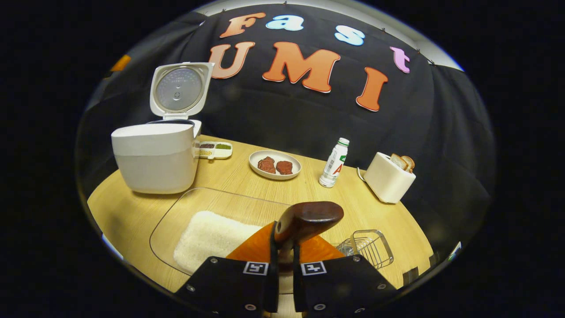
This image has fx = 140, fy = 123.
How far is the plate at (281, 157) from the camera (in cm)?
56.5
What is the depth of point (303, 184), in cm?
48.7
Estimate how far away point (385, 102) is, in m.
0.596
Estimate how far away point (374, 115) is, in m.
0.646
